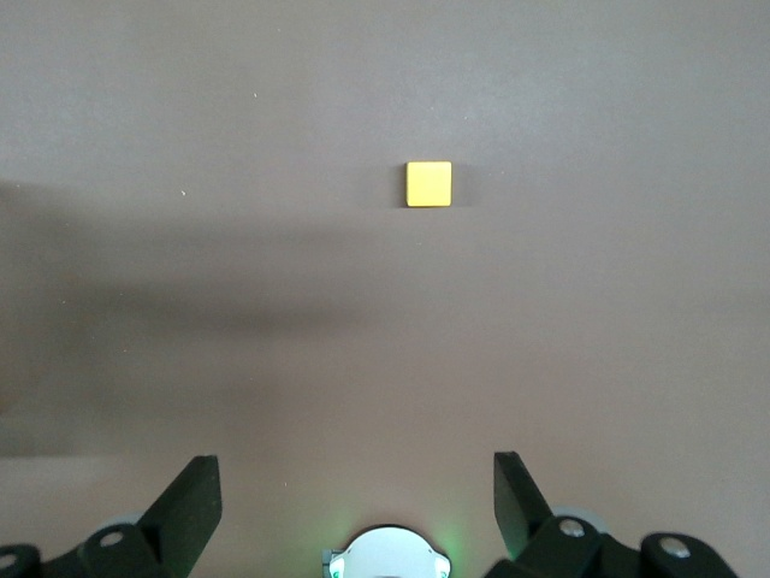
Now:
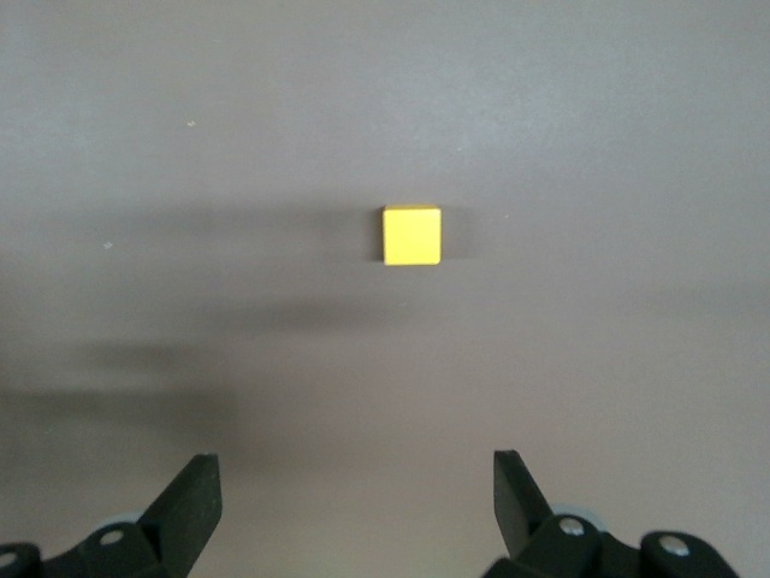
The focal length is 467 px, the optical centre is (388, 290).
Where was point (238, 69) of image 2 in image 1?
[294, 52]
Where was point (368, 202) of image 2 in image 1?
[393, 159]
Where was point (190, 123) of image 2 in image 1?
[255, 94]
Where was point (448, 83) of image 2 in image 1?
[457, 65]
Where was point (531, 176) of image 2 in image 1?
[522, 140]
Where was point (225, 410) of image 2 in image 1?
[272, 332]
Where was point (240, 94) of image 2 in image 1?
[295, 72]
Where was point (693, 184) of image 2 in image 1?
[649, 148]
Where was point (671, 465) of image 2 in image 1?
[635, 382]
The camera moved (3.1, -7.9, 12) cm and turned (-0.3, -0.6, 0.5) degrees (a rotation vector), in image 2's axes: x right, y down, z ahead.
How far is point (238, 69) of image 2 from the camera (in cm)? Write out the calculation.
Same point in image 1: (294, 52)
Lens distortion: small
With the camera's turn undone = (294, 52) rotated by (0.3, 0.6, -0.5) degrees = (297, 50)
Shift in x = 297 - 238 = 59 px
Pixels from centre = 297 - 388 = -91 px
Depth = (focal length × move right - pixels from centre × move ahead) / shift = (467 × 3.1 - (-91) × 12) / 59 = (1447.7 - (-1092)) / 59 = 2539.7 / 59 = 43.0 cm
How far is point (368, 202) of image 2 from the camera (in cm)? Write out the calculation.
Same point in image 1: (393, 159)
Lens distortion: small
With the camera's turn undone = (393, 159) rotated by (0.3, 0.6, -0.5) degrees = (397, 156)
Shift in y = 156 - 202 = -46 px
Pixels from centre = 156 - 290 = -134 px
Depth = (focal length × move down - pixels from centre × move ahead) / shift = (467 × (-7.9) - (-134) × 12) / (-46) = (-3689.3 - (-1608)) / (-46) = -2081.3 / (-46) = 45.2 cm
